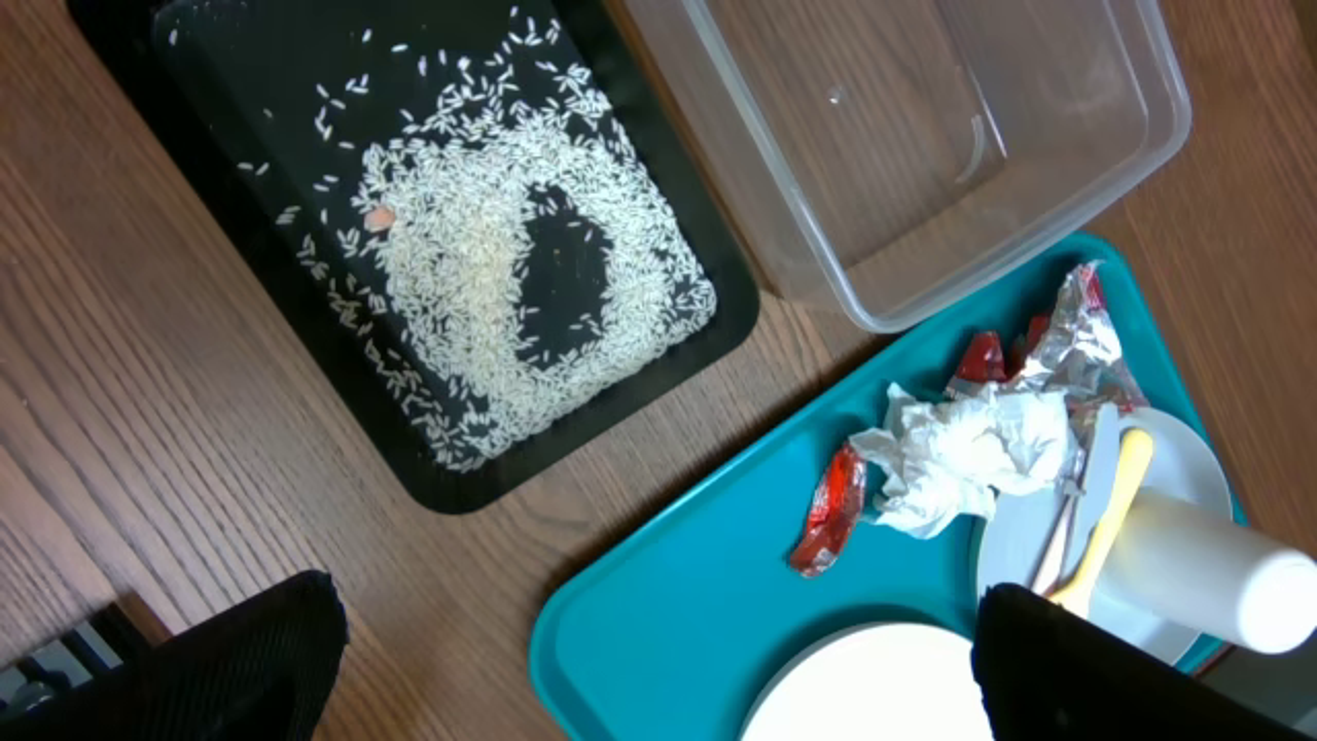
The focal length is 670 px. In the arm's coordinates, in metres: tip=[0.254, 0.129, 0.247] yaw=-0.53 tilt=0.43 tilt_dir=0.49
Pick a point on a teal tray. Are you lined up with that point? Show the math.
Teal tray: at (673, 626)
Spot straight below the gripper: (544, 391)
Error right in the image ≈ 0.069 m
Error up in the image ≈ -0.132 m
Image right, in the arm's axes = (cos(yaw), sin(yaw)) = (cos(-0.53), sin(-0.53)) = (0.863, -0.506)
Image up, in the arm's axes = (-sin(yaw), cos(yaw)) = (0.506, 0.863)
Move = error right · image right + error up · image up = 0.069 · (0.863, -0.506) + (-0.132) · (0.506, 0.863) = (-0.007, -0.149) m
Goal = tip + move = (0.254, 0.129) + (-0.007, -0.149) = (0.247, -0.020) m
Distance to move = √((-0.007)² + (-0.149)²) = 0.149 m
Lined up (within 0.02 m)? 0.149 ≥ 0.02, so no
